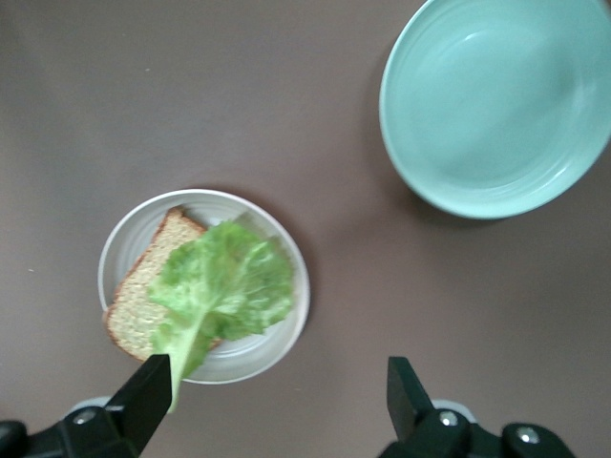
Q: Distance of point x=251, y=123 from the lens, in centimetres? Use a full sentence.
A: The scene depth at point x=251, y=123 is 33.7 cm.
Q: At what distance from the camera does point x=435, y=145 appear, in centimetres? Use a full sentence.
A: The photo places point x=435, y=145 at a depth of 33.2 cm.
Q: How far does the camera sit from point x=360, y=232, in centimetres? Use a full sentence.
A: The range from the camera to point x=360, y=232 is 36.0 cm.
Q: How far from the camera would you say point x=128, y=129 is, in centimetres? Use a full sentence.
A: Point x=128, y=129 sits 34.0 cm from the camera.
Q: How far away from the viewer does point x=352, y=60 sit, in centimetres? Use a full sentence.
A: The photo places point x=352, y=60 at a depth of 32.1 cm.
